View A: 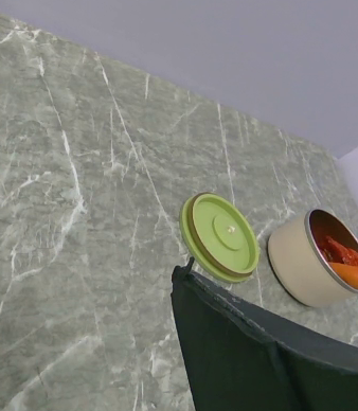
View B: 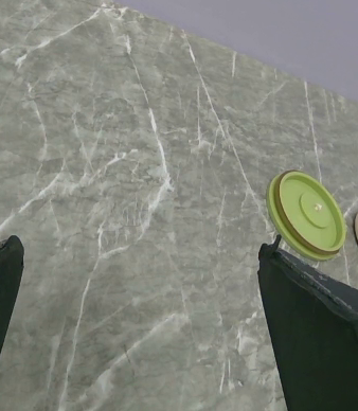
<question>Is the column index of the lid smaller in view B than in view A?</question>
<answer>no</answer>
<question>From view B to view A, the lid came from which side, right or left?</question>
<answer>right</answer>
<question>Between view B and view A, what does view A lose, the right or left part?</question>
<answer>left</answer>
